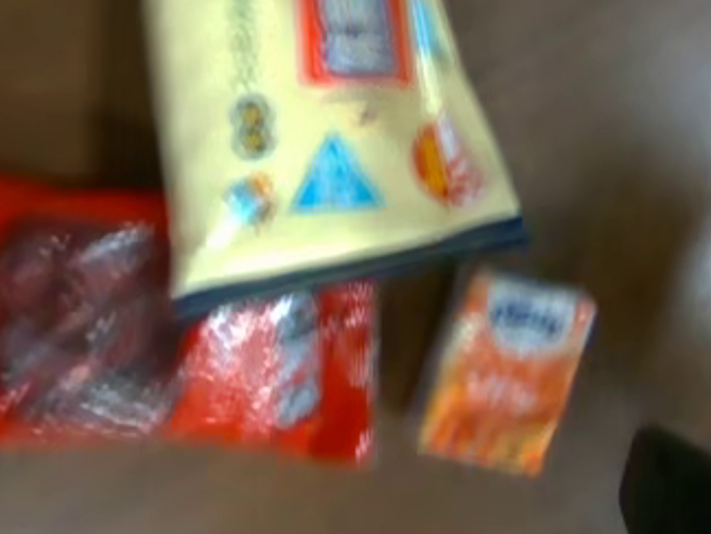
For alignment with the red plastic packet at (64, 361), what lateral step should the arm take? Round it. left 8cm
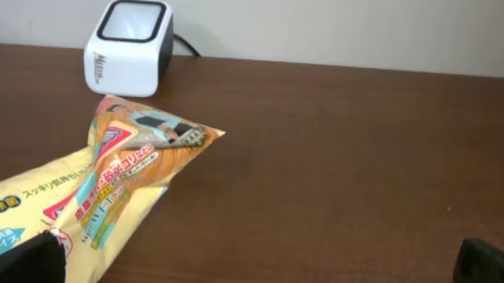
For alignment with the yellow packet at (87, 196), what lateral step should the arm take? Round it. left 12cm
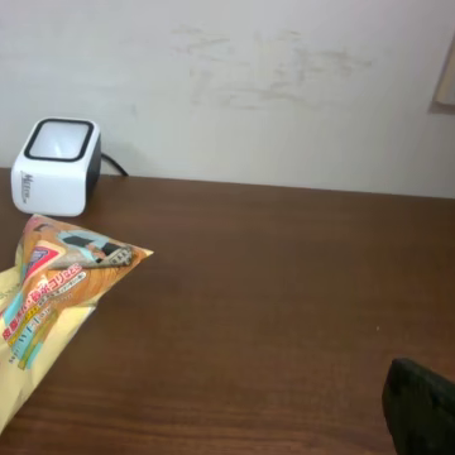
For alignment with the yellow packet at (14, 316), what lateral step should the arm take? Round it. left 12cm
